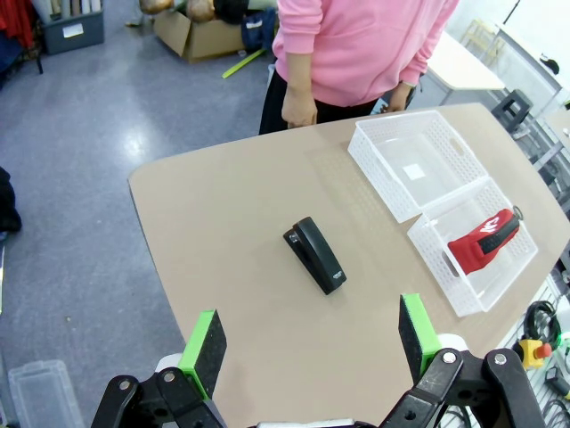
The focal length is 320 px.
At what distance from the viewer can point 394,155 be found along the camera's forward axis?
2.274 ft

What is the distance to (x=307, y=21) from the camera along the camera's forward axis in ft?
1.85

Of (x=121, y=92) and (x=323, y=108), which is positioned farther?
(x=121, y=92)

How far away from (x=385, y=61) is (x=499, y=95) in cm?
374.0

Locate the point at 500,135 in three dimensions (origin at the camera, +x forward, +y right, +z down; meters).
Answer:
(0.936, 0.751, -0.293)

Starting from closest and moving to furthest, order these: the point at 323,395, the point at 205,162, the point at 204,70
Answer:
the point at 323,395 < the point at 205,162 < the point at 204,70

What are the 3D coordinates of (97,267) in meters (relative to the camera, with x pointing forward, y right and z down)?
(1.238, -0.829, 0.212)

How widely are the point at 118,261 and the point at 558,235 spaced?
66.61 inches

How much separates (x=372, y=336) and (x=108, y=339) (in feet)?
3.61

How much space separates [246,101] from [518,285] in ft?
6.07

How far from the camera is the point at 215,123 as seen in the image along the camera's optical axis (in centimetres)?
183.5

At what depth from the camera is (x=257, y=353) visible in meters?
0.42

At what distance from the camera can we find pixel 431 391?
0.238 ft

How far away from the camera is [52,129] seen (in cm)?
153.7

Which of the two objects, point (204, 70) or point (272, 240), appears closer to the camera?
point (272, 240)

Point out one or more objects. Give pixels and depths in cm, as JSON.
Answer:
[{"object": "red pouch", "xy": [483, 242], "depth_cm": 50.8}, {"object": "empty basket", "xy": [378, 174], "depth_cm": 59.7}, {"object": "black stapler", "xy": [313, 255], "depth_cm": 46.8}]

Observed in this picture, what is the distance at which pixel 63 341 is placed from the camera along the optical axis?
3.393 ft

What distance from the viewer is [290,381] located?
40.8 centimetres
